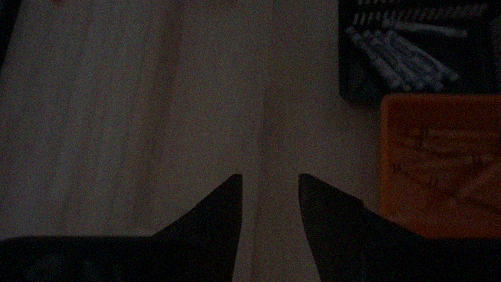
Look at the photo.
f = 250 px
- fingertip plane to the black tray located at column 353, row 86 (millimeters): 165
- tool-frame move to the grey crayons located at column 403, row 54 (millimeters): right 138, then up 53, then forward 166
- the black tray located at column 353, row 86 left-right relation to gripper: right
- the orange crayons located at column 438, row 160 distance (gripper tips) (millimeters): 198
